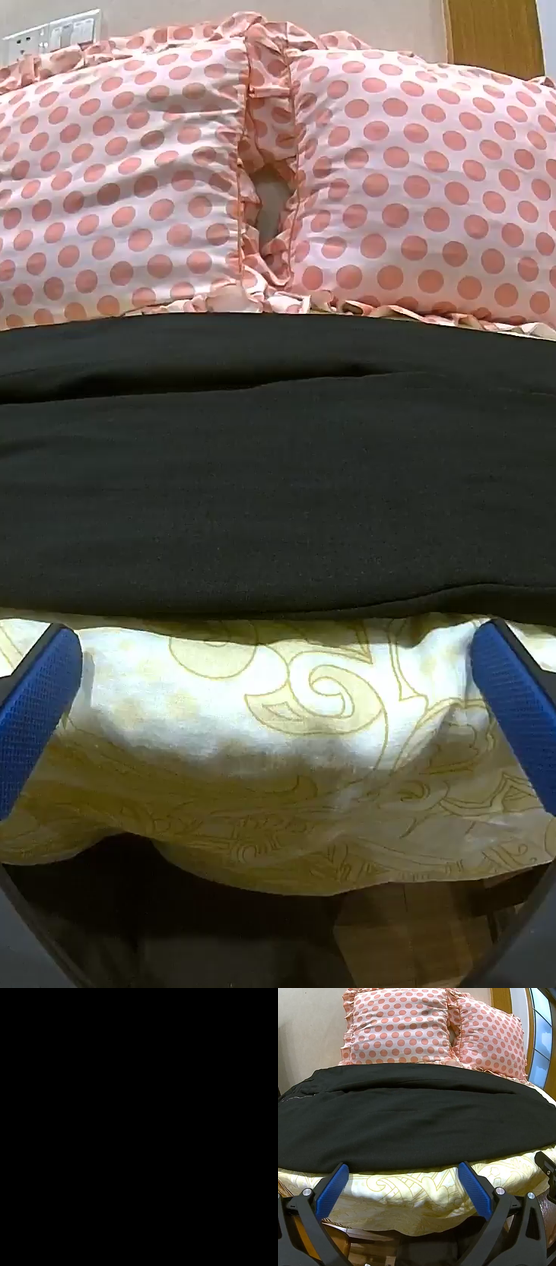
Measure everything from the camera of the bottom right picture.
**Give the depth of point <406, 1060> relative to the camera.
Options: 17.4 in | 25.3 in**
17.4 in

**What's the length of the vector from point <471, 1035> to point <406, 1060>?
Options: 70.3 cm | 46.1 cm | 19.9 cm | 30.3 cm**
30.3 cm

